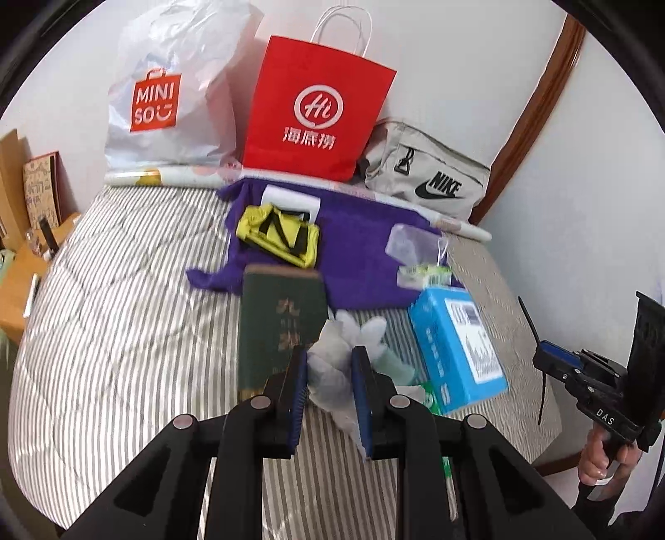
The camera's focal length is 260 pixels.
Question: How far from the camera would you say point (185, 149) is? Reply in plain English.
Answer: 13 inches.

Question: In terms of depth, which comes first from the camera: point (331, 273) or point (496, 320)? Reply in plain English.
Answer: Point (331, 273).

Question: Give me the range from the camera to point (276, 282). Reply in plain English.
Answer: Close to 9 inches.

